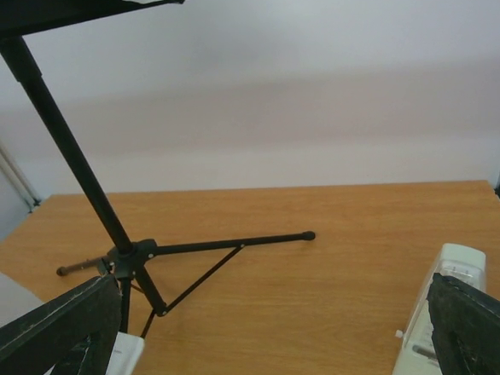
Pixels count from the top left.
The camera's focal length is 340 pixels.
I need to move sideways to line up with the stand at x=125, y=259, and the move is 7.5 in to the left.
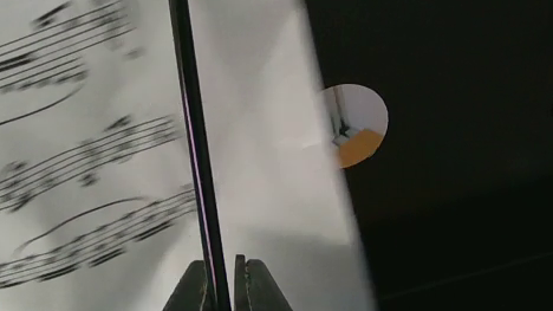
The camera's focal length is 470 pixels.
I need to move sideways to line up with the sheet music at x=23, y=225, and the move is 1.9 in to the left.
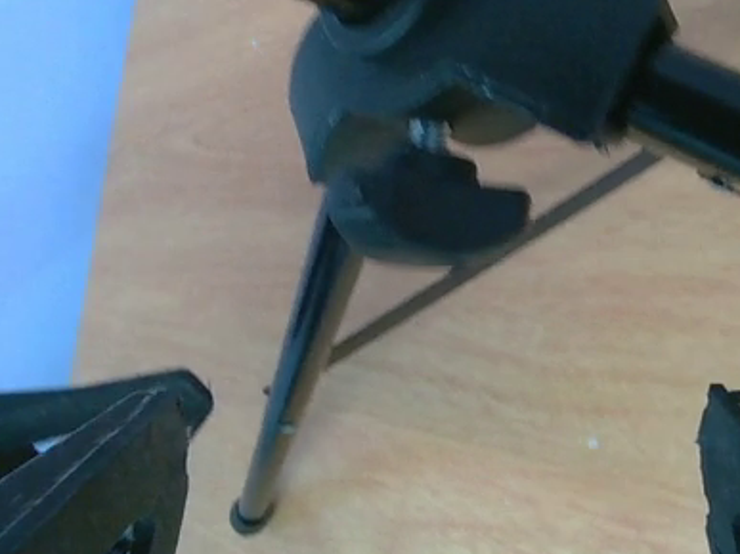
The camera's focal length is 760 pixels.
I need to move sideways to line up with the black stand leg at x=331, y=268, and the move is 1.0 in to the left.
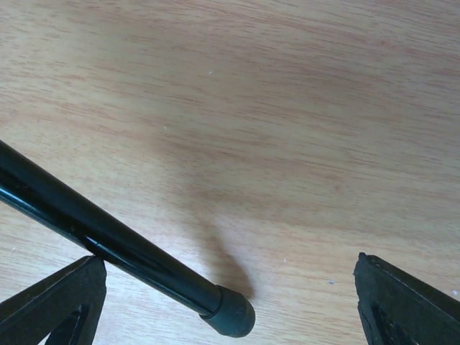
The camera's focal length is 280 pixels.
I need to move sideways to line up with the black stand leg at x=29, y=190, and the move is 2.1 in to the left.
